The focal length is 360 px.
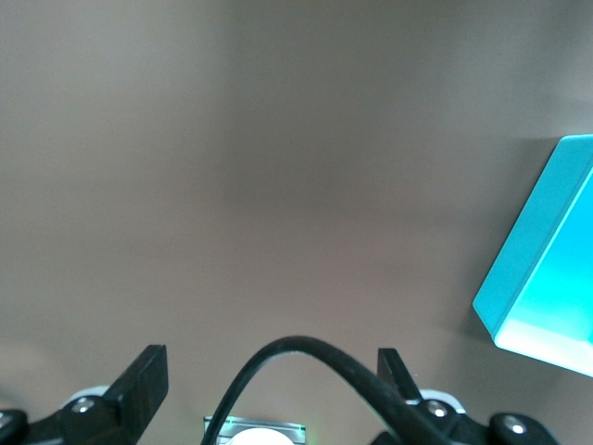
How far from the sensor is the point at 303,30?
1.583ft

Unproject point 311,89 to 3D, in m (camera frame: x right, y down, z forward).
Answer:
(0.018, -0.190, 0.505)

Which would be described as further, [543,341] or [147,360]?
[543,341]

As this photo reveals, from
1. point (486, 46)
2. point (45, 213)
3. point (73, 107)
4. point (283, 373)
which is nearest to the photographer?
point (486, 46)

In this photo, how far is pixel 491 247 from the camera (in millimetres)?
570

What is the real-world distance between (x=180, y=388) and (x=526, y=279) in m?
0.614

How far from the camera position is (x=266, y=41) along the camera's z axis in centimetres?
48.8

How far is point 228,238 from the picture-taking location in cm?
57.8

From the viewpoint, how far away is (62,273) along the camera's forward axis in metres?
0.606

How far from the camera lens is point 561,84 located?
0.494 metres

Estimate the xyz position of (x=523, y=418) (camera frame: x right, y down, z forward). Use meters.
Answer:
(0.062, 0.054, 0.098)

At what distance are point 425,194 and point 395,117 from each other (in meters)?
0.126

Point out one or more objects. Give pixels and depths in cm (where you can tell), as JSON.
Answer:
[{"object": "black cable", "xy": [302, 343]}, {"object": "box", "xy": [528, 268], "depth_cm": 48.4}]

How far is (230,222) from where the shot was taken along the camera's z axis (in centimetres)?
57.0

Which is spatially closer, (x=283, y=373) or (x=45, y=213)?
(x=45, y=213)

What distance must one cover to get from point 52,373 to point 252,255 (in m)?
0.461

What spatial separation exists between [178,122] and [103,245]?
0.242 m

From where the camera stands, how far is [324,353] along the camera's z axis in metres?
0.101
